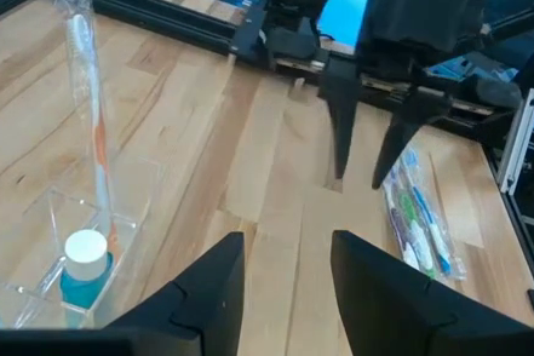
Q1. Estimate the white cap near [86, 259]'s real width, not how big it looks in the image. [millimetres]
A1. The breadth of the white cap near [86, 259] is about 21 mm.

